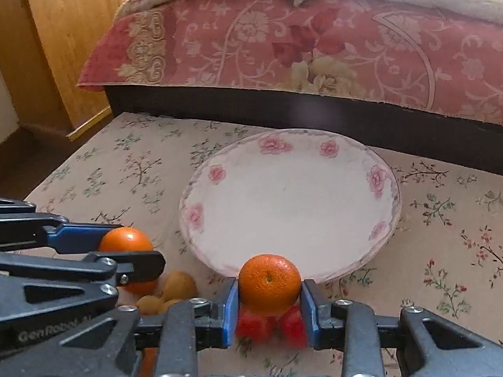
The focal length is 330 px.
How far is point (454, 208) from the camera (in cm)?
26.5
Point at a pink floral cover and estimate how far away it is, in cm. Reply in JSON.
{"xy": [304, 41], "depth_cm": 31.2}
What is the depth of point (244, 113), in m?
0.393
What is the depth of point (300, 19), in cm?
30.4
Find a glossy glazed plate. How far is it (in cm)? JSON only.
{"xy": [312, 198], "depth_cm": 29.1}
